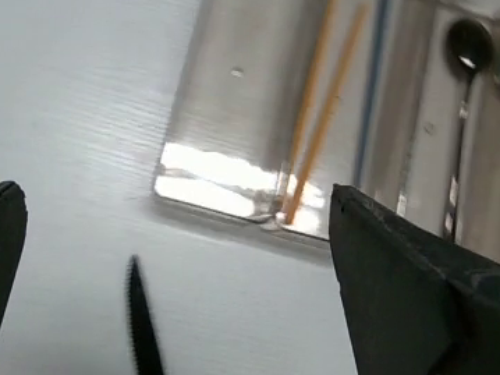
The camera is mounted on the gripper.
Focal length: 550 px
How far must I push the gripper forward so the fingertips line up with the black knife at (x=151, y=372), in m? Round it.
0.03 m

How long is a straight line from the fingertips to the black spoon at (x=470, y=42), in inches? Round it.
15 in

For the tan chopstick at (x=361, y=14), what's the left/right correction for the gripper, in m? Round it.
0.14 m to the right

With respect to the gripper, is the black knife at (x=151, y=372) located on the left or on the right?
left

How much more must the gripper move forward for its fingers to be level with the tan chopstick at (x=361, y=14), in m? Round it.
0.27 m

